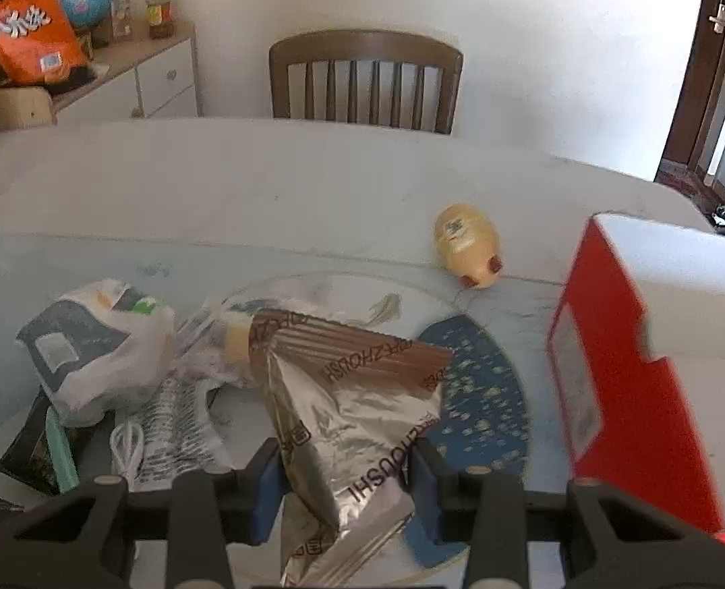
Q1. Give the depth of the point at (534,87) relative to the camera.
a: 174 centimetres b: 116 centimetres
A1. b

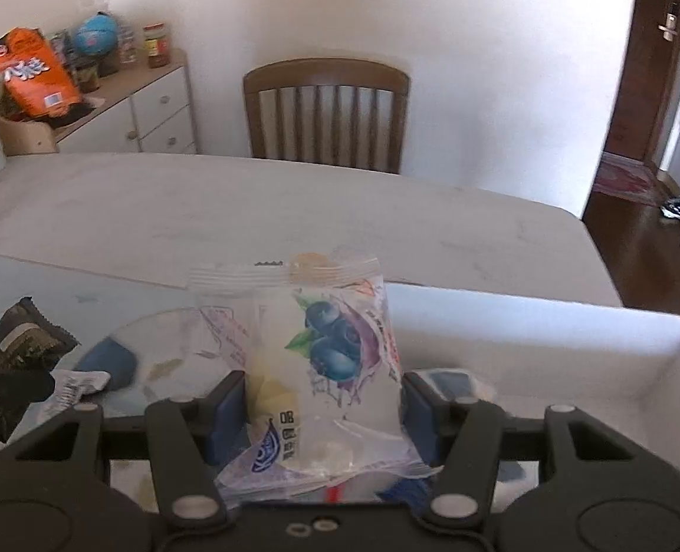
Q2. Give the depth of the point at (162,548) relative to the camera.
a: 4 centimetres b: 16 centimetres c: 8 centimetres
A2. a

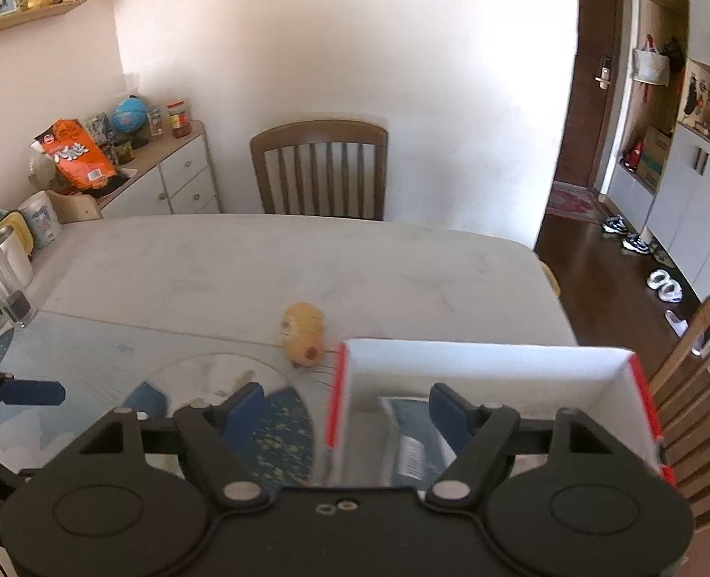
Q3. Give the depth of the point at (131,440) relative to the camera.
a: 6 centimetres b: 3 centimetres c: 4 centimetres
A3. a

